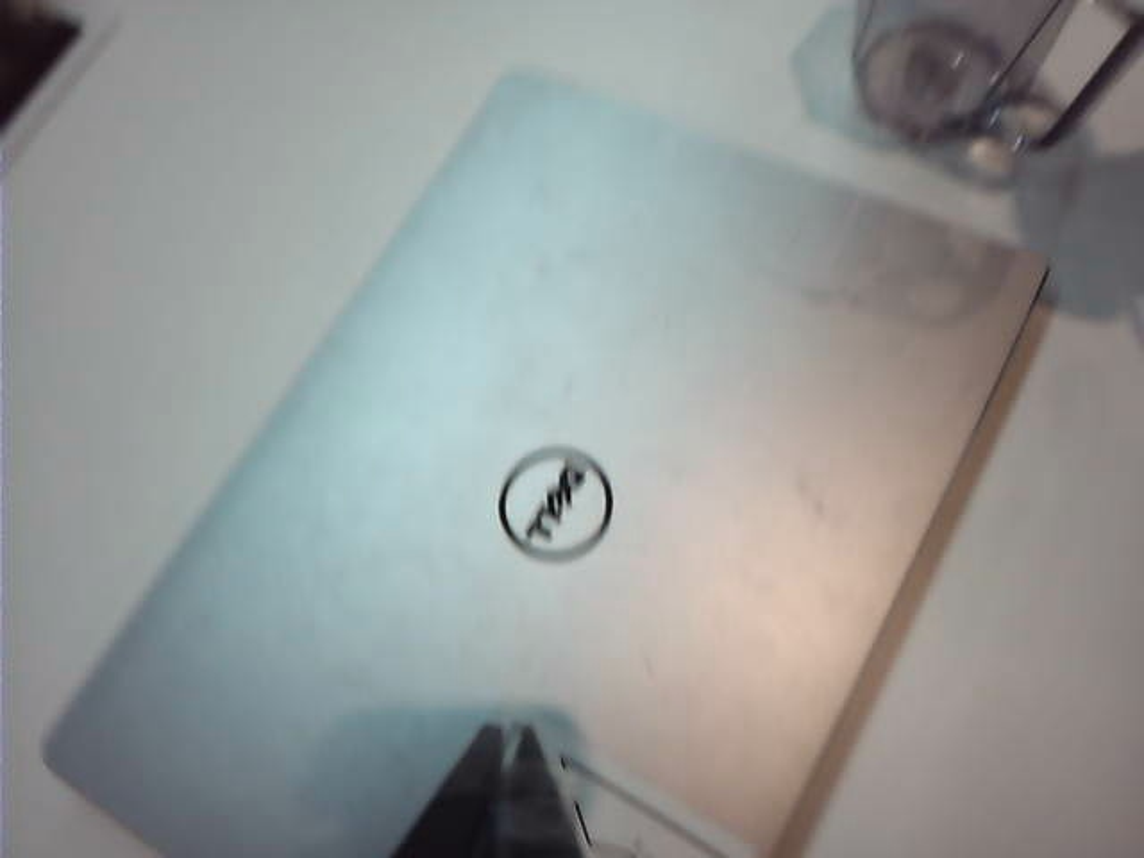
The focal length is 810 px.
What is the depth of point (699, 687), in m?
0.260
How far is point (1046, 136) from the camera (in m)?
0.313
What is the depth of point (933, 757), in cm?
26.4
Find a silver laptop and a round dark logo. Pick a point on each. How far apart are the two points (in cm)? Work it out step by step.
Silver laptop: pixel (597, 481), depth: about 28.3 cm
Round dark logo: pixel (558, 492), depth: about 28.3 cm
Difference across the image: about 1.4 cm
Depth difference = 28.3 - 28.3 = 0.0 cm
Total distance = sqrt(difference across the image^2 + depth difference^2) = sqrt(1.4^2 + 0.0^2) = 1.4 cm
